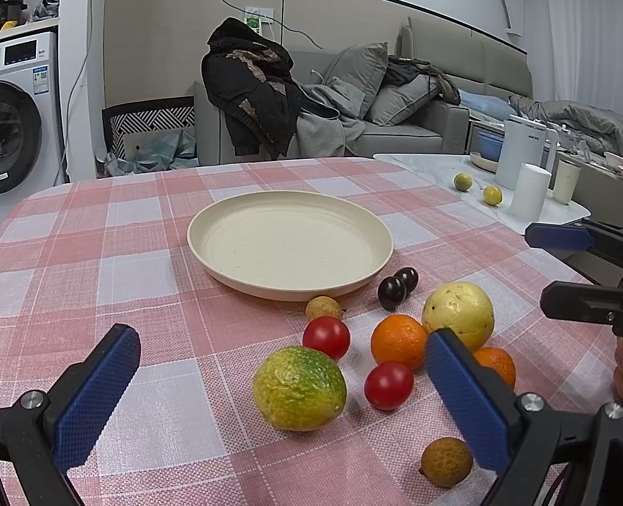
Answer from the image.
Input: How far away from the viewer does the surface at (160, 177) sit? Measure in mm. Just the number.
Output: 584
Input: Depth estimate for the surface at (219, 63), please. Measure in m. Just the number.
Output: 1.295
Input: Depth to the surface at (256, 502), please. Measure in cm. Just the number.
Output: 15.4
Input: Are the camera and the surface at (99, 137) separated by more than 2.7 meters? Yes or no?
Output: No.
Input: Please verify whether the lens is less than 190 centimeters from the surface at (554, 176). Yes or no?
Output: Yes.
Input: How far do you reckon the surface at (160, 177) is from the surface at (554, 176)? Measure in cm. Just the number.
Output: 136.4
